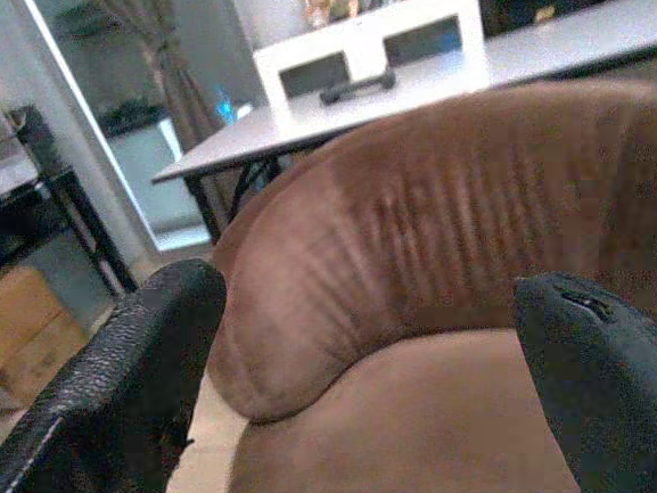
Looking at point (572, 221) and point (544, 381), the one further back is point (572, 221).
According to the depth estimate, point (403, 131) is 792 millimetres from the camera.
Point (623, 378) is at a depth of 67 millimetres.
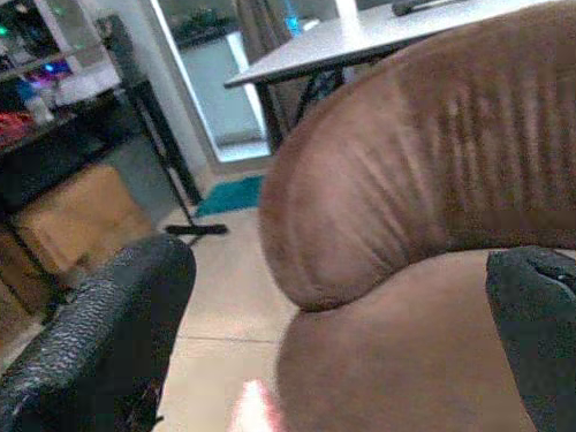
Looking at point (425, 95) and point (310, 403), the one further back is point (425, 95).
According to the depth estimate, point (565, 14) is 722 millimetres from the camera.
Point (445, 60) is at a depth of 805 millimetres.
